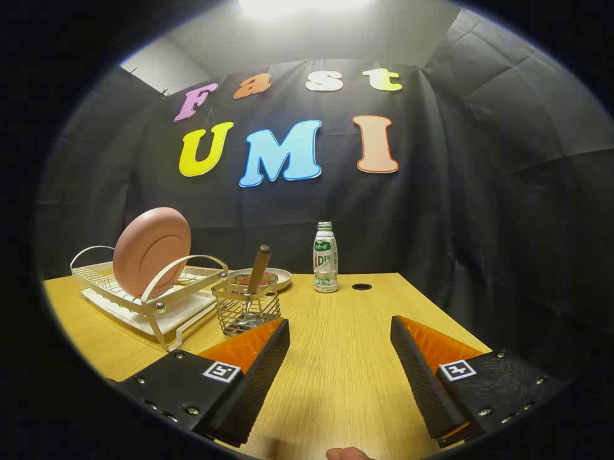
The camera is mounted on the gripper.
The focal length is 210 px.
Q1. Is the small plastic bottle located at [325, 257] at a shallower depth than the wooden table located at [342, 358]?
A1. No.

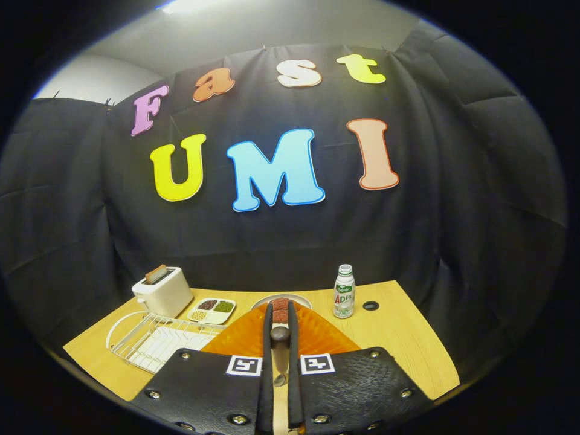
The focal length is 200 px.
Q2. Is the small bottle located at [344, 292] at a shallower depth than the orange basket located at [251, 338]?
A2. No.

